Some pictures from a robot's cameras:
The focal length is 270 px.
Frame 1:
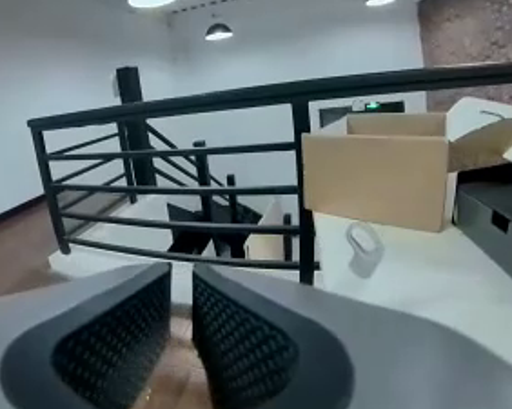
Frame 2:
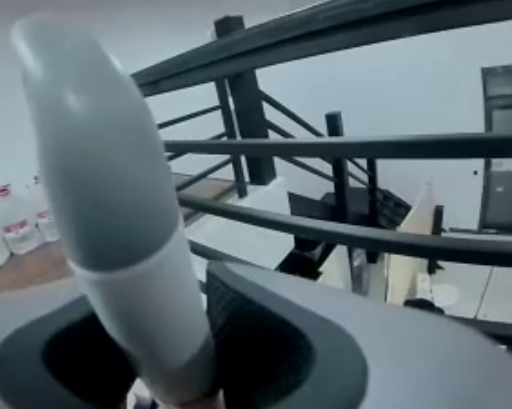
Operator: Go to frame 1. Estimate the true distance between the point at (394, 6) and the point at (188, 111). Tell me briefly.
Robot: About 6.18 metres.
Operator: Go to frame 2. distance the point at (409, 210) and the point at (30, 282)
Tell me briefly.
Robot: Close to 5.63 metres.
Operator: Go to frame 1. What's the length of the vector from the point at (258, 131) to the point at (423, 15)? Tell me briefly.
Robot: 4.41 metres
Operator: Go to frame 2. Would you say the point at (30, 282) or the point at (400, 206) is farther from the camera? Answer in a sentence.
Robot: The more distant is the point at (400, 206).
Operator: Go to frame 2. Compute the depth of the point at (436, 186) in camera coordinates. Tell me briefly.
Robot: 5.10 metres, roughly.
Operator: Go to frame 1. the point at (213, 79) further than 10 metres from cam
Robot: no
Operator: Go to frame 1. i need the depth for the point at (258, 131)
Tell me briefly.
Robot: Close to 6.13 metres.
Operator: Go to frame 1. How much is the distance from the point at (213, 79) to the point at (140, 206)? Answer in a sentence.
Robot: The distance is about 4.55 metres.
